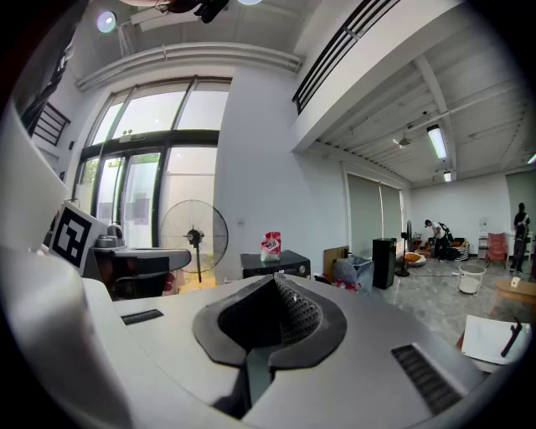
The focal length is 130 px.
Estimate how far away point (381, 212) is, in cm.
299.6
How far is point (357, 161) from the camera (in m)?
2.39
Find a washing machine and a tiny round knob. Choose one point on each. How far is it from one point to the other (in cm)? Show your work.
Washing machine: at (275, 265), depth ≈ 99.5 cm
Tiny round knob: at (302, 269), depth ≈ 102.8 cm
Offset across the image ≈ 23.9 cm
Depth offset = 102.8 − 99.5 = 3.3 cm
Distance = √(offset across the image² + depth offset²) = √(23.9² + 3.3²) = 24.1 cm
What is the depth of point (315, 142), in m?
2.05
